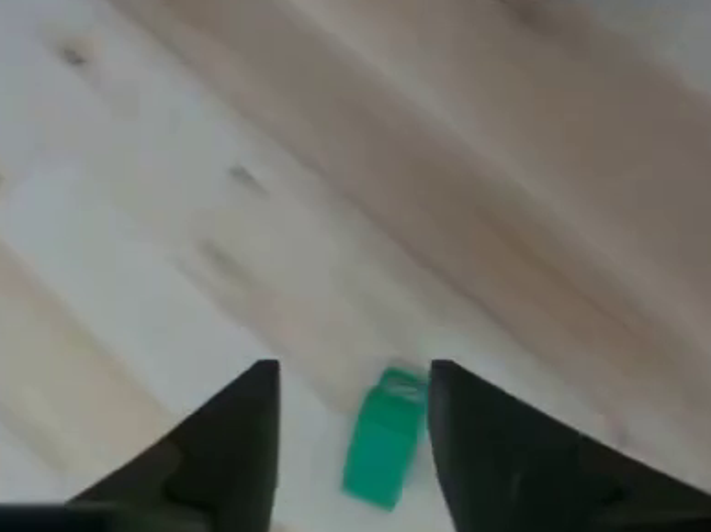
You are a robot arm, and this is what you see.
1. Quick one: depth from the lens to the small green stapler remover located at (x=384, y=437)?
165 millimetres
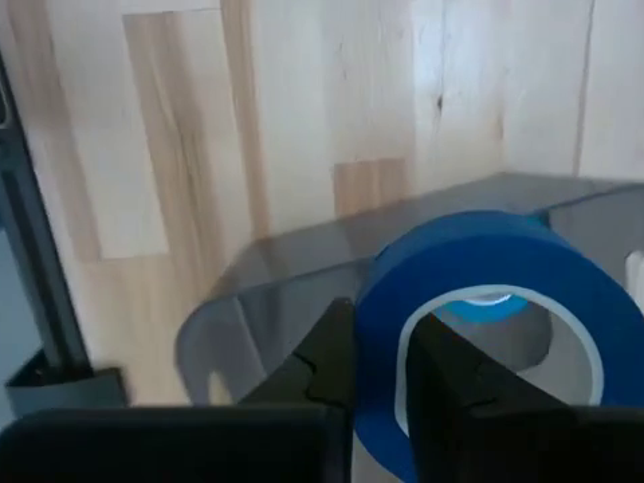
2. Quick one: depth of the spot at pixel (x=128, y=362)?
246 millimetres
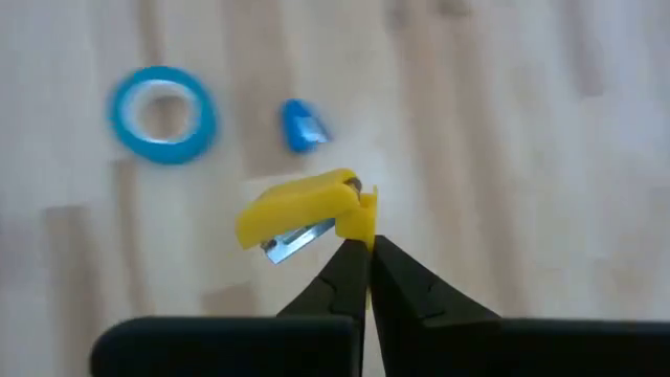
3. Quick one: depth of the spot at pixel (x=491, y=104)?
294 millimetres
